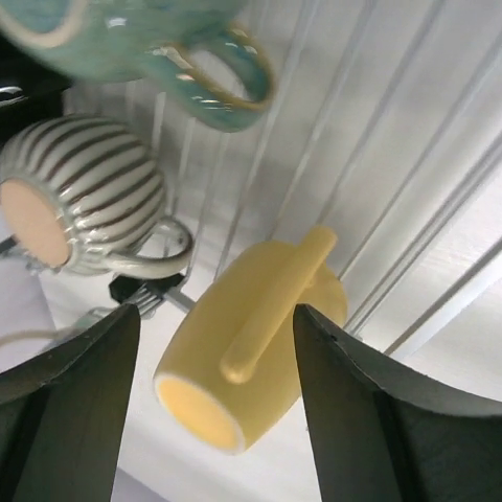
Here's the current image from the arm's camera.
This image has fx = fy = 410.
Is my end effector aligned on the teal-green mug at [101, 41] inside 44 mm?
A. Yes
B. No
B. No

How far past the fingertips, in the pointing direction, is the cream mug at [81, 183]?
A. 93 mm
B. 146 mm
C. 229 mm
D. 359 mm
A. 93 mm

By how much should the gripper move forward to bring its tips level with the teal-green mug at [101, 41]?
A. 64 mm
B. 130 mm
A. 64 mm

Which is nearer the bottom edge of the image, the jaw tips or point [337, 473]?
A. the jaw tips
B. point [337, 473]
B. point [337, 473]

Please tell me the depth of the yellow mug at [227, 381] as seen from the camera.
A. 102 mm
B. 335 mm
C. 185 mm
C. 185 mm

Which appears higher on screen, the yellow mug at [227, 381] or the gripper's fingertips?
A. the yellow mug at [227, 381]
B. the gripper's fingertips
B. the gripper's fingertips

